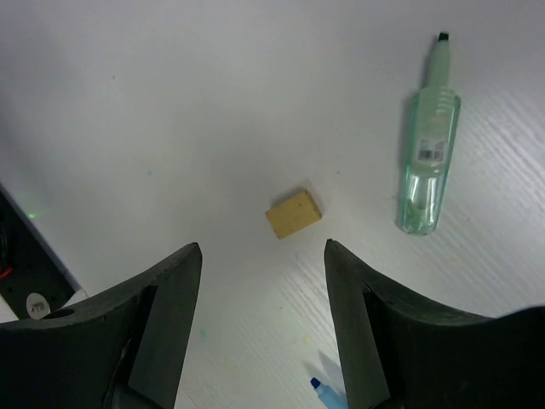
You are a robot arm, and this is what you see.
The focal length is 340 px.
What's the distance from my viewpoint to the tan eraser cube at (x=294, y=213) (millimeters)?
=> 225 millimeters.
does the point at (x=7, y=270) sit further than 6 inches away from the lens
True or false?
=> True.
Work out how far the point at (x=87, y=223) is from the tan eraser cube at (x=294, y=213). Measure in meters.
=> 0.193 meters.
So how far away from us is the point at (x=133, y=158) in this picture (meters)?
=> 0.271 meters.
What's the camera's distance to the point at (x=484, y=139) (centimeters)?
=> 19.2 centimeters.
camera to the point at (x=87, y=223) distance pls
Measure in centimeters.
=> 29.6 centimeters.
